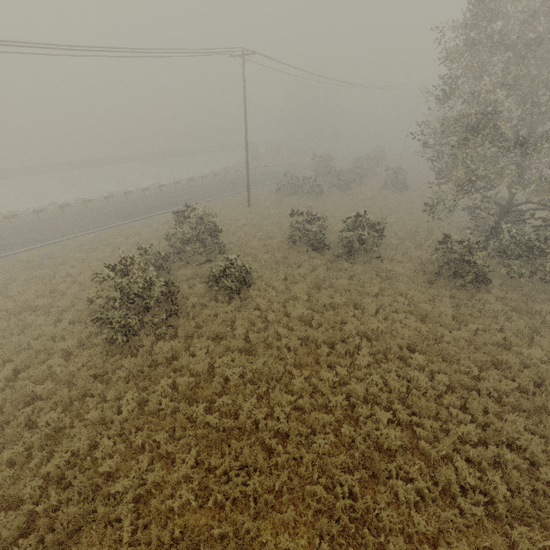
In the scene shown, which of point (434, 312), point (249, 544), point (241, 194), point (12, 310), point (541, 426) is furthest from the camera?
point (241, 194)

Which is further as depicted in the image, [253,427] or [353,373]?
[353,373]

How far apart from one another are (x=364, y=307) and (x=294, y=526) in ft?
29.3

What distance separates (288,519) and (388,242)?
16532 millimetres

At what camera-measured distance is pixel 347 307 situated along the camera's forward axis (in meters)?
13.0

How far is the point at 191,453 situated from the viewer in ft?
23.3

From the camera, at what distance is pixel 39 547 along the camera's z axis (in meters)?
5.99

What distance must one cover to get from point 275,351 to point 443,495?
6.17 metres

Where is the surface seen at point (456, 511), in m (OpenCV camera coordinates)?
(4.23, 5.52, 6.41)

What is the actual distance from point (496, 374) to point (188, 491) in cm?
1051

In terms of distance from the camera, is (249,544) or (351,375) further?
(351,375)

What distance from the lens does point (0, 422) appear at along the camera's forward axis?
8.48 m

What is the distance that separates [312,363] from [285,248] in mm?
9578

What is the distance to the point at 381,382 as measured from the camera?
30.3 feet

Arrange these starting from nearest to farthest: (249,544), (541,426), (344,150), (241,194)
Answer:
(249,544) < (541,426) < (241,194) < (344,150)

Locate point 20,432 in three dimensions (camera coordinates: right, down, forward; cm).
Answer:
(-742, 459, 801)

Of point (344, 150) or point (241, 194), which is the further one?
point (344, 150)

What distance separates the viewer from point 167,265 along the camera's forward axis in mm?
15508

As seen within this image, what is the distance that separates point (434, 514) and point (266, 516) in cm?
398

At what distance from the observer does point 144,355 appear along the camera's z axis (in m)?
10.8

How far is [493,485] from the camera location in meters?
6.62

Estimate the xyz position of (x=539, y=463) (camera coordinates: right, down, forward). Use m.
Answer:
(7.13, 5.09, 7.42)

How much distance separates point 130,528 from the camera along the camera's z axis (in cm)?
606
